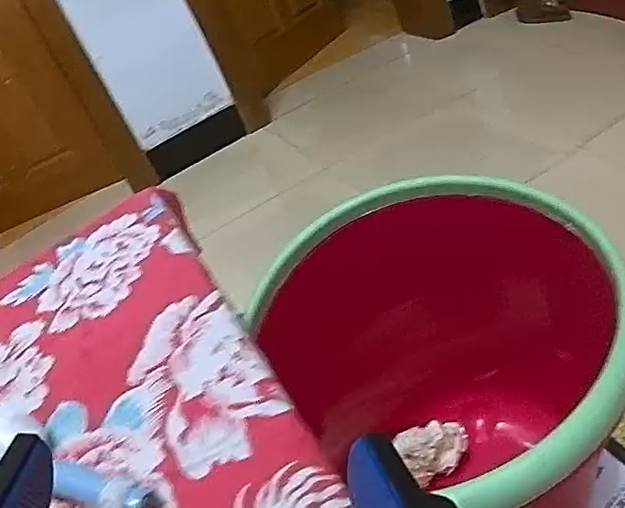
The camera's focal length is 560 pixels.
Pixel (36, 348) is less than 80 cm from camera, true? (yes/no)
Yes.
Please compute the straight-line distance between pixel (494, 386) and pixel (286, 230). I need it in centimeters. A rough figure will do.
Around 99 cm.
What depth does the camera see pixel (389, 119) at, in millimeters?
Around 1729 mm.
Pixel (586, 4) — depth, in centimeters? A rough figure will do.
Around 205 cm.
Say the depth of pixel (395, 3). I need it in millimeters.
Around 2286 mm.
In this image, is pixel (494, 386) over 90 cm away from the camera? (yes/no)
No.
